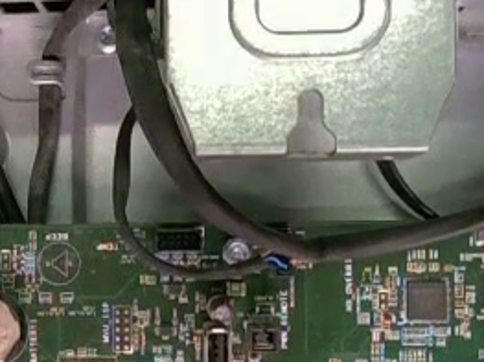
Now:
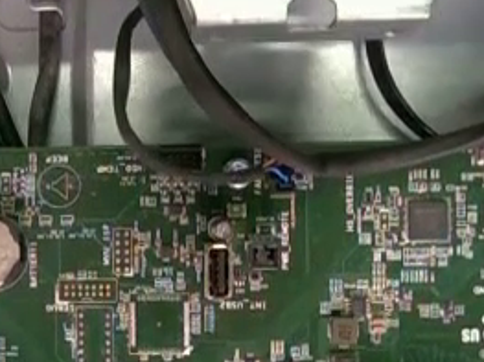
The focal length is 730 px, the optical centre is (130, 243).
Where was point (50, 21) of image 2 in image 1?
[50, 93]
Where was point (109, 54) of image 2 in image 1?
[109, 131]
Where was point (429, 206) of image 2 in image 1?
[428, 287]
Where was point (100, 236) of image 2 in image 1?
[99, 313]
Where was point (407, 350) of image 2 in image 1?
out of view
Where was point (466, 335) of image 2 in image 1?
out of view
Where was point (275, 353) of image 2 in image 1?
out of view
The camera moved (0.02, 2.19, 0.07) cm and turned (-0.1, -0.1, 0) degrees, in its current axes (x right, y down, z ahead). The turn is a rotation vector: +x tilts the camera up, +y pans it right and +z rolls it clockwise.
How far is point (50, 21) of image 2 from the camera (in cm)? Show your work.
Match in image 1: (50, 93)
Lens distortion: small
Without the rotation = (50, 93) rotated by (0.1, 0.1, 0) degrees = (51, 92)
Parallax in y = 92 - 21 = 71 px
Pixels from centre = 92 - 243 = -151 px
Depth = (focal length * move down - pixels from centre * move ahead) / parallax = (730 * 2.19 - (-151) * 0.07) / 71 = (1598.7 - (-10.57)) / 71 = 1609.27 / 71 = 22.7 cm
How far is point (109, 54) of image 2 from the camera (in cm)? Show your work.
Match in image 1: (109, 131)
Lens distortion: small
Without the rotation = (109, 131) rotated by (0.1, 0.1, 0) degrees = (110, 130)
Parallax in y = 130 - 54 = 76 px
Pixels from centre = 130 - 243 = -113 px
Depth = (focal length * move down - pixels from centre * move ahead) / parallax = (730 * 2.19 - (-113) * 0.07) / 76 = (1598.7 - (-7.91)) / 76 = 1606.61 / 76 = 21.1 cm
